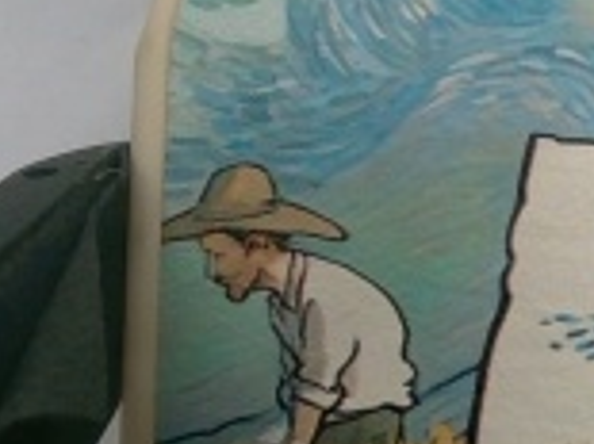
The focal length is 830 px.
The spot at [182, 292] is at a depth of 8 centimetres.
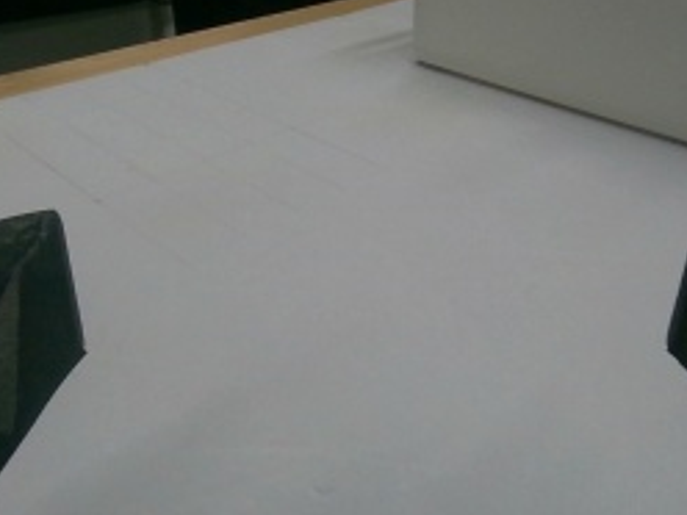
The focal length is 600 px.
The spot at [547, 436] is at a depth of 18 centimetres.
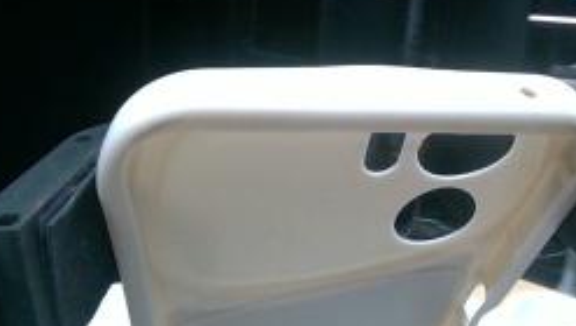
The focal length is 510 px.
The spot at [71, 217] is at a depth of 7 centimetres.
